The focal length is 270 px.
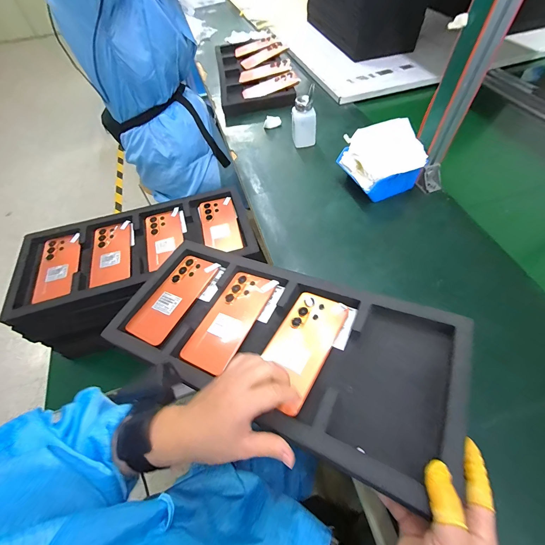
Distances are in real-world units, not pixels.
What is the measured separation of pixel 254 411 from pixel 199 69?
127.2 centimetres

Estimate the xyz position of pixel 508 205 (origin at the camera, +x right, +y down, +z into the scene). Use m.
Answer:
(0.693, -0.197, 0.802)

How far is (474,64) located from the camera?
41.9 centimetres

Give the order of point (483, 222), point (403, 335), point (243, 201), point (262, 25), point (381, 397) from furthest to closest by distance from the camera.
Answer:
point (262, 25)
point (483, 222)
point (243, 201)
point (403, 335)
point (381, 397)

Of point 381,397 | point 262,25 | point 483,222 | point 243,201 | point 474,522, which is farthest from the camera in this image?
point 262,25

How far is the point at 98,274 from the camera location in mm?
552

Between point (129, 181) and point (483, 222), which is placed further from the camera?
point (129, 181)

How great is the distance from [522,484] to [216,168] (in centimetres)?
114.9

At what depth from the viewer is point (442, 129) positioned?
0.500 metres

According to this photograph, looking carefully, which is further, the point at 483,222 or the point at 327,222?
the point at 483,222

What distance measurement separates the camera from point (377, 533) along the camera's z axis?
29.3cm

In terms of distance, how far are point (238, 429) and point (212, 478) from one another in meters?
0.168

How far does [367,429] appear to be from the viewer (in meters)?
0.303

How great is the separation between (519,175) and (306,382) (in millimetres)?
943

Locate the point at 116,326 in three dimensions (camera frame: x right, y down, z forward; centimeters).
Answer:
(-24.7, 8.6, 43.4)

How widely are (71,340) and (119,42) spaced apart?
2.414 feet

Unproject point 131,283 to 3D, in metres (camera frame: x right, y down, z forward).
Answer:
(-0.273, 0.022, 0.530)

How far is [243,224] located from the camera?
1.951 feet

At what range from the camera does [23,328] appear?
20.65 inches

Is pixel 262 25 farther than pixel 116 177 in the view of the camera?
No

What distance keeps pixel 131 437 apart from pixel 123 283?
333 mm

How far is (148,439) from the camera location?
0.263 metres

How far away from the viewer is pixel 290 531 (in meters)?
0.314
